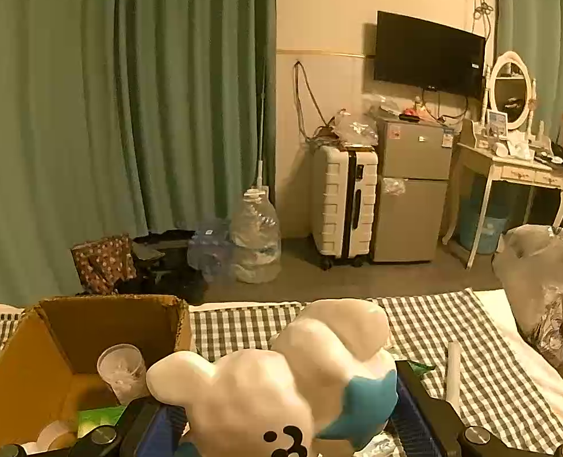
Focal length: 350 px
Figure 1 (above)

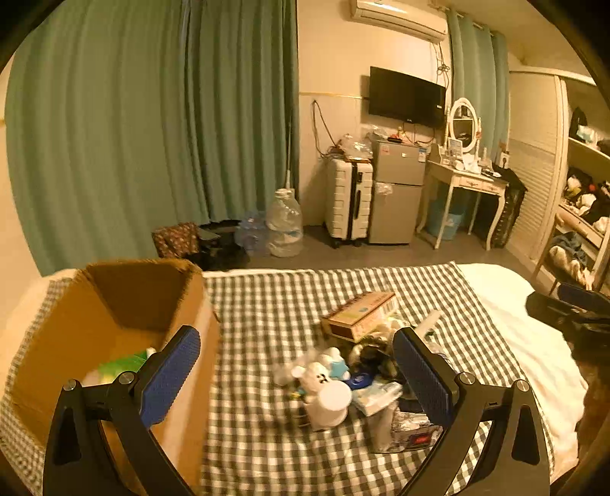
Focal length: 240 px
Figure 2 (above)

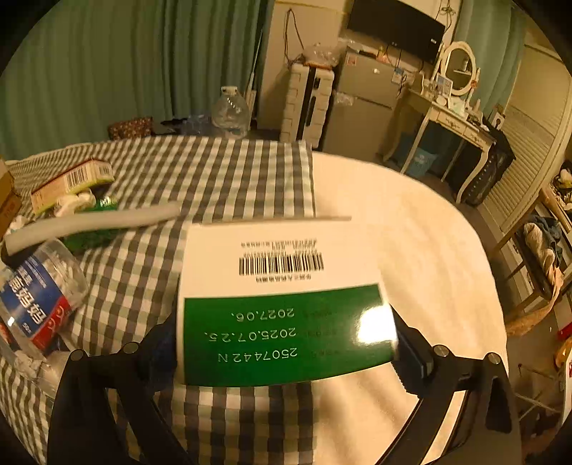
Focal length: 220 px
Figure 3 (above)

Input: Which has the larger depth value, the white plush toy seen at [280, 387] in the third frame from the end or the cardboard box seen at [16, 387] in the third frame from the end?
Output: cardboard box
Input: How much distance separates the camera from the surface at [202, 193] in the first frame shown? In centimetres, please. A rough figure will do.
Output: 216
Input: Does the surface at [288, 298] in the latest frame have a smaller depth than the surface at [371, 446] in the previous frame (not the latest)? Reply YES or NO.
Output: YES.
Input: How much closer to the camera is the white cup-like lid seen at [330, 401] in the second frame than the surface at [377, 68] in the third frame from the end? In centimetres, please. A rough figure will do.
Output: 162
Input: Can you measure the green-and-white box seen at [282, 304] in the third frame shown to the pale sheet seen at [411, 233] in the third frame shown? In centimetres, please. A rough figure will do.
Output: 20
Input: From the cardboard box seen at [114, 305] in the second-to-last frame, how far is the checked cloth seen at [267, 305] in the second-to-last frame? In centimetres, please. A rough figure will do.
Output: 27
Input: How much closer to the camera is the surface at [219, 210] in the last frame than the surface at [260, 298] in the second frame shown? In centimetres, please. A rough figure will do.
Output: 21
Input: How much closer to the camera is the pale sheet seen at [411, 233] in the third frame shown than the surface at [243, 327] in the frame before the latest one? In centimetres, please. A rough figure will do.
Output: 14
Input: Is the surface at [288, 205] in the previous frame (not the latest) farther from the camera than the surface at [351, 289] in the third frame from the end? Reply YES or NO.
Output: NO.
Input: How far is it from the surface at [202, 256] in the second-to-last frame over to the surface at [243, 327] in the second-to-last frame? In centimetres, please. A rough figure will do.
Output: 117
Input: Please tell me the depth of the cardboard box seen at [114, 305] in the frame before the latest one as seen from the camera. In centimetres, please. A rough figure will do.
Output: 30
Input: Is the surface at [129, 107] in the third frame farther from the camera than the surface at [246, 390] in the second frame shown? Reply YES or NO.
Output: YES.
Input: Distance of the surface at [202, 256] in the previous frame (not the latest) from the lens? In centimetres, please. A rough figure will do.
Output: 141
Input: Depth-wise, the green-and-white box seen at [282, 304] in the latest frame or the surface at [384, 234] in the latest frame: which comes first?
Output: green-and-white box seen at [282, 304] in the latest frame
